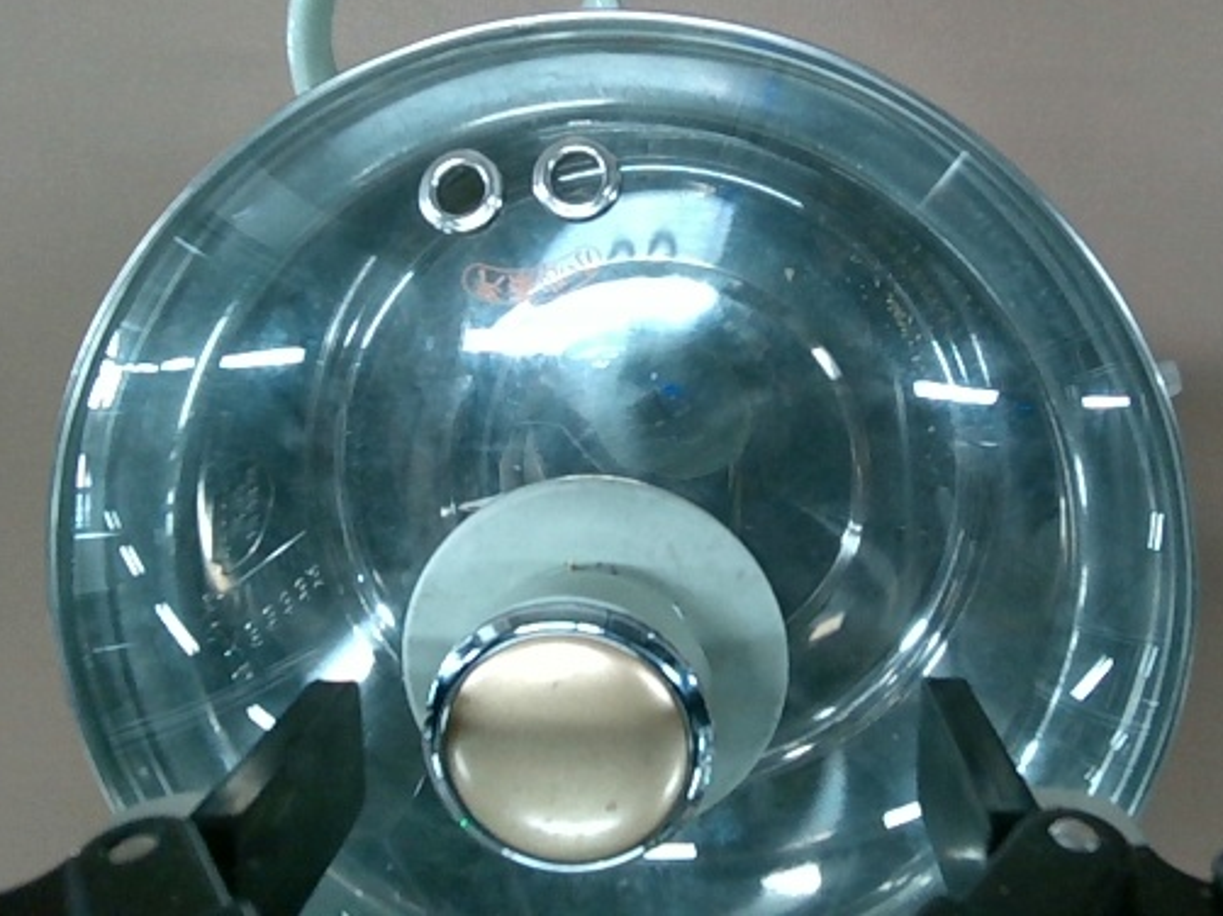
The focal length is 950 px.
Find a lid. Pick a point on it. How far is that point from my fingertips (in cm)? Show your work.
Where the fingertips would meet: pixel (642, 698), depth ≈ 16.4 cm
Lid: pixel (252, 471), depth ≈ 21.8 cm
Forward = object depth - fingertip depth = 21.8 - 16.4 = 5.4 cm
Right of the fingertips ≈ -9.4 cm
Down from the fingertips ≈ -3.2 cm
Straight-line distance = √(forward² + right² + down²) = √(5.4² + (-9.4)² + (-3.2)²) = 11.3 cm
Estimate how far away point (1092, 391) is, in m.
0.19
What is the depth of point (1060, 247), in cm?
18.3
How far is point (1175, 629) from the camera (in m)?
0.19
